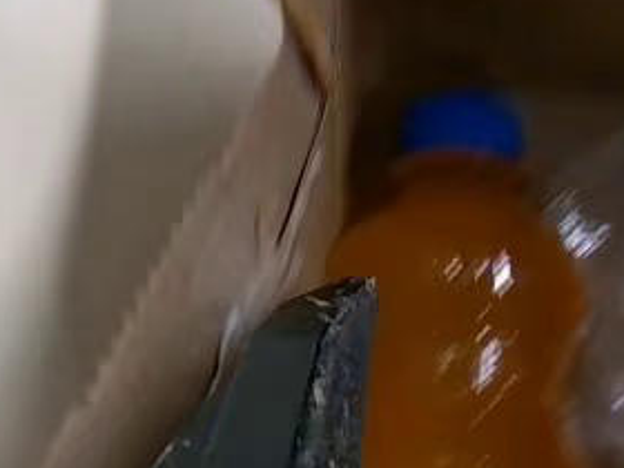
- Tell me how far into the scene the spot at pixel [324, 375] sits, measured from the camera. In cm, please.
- 7.3 cm
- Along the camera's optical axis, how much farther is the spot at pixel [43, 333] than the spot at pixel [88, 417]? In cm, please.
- 8.4 cm
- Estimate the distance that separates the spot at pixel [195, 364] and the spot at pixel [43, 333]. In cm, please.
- 8.0 cm
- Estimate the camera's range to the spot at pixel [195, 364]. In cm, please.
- 8.4 cm
